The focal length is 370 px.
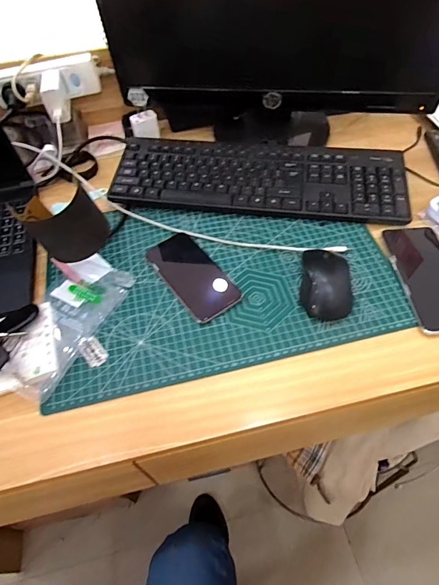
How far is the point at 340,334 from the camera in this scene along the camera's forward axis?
1.417ft

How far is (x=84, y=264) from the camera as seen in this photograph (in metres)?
0.50

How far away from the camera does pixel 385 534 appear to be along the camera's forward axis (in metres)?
1.00

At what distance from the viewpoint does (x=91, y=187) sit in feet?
1.92

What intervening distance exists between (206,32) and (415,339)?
538 millimetres

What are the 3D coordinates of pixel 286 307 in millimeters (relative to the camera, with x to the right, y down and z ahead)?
(82, 18, 457)

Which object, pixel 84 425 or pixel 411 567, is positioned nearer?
pixel 84 425

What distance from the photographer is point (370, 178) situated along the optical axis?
1.785 ft

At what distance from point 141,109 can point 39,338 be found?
0.41 m

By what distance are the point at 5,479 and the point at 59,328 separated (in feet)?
0.53

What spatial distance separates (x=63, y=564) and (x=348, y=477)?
0.79 metres

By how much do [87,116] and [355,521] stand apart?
43.45 inches

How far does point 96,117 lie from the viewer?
68.1 centimetres

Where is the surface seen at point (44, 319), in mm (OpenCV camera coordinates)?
(-208, 32, 445)

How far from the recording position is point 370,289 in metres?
0.47

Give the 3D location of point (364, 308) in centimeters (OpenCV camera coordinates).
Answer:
(17.5, 2.0, 45.0)

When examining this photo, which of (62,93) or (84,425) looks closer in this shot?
(84,425)

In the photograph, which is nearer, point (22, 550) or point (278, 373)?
point (278, 373)

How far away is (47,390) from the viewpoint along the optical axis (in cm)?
40.3

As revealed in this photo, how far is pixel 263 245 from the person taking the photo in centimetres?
51.4

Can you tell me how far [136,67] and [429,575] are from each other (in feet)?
4.28

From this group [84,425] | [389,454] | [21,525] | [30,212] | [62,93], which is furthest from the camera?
[21,525]

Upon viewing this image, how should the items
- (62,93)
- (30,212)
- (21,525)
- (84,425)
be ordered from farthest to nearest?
(21,525) > (62,93) > (30,212) > (84,425)
